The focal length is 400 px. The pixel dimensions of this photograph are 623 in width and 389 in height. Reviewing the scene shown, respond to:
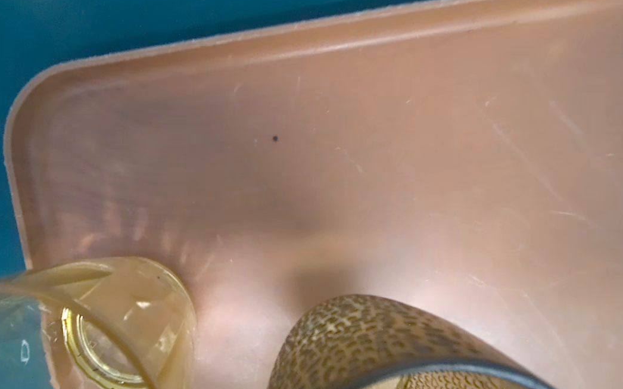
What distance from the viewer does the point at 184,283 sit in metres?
0.18

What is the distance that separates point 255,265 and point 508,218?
115mm

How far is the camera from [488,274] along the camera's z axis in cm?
19.3

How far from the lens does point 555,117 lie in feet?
0.63

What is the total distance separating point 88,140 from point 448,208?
0.538 ft

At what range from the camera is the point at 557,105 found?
193 mm

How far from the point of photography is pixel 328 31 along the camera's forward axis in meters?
0.18

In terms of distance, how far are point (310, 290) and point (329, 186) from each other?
0.148 feet

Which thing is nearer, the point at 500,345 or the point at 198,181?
the point at 198,181

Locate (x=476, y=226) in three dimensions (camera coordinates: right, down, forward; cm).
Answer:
(7.2, 1.5, 19.1)

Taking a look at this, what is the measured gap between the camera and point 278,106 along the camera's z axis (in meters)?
0.18

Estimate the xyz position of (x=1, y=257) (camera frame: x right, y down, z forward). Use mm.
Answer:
(-147, 28, 169)

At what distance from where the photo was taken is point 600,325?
0.20m

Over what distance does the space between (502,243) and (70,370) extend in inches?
8.16

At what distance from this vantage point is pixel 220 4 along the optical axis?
6.97 inches

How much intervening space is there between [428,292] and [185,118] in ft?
0.43

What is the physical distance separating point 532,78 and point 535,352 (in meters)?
0.12

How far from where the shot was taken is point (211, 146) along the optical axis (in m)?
0.17

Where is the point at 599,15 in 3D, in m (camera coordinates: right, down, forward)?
(0.118, -0.069, 0.193)
